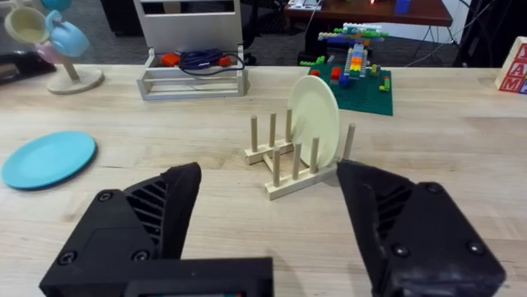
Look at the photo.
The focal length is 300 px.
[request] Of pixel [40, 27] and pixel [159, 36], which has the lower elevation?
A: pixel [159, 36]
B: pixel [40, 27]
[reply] A
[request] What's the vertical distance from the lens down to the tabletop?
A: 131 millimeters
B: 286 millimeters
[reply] B
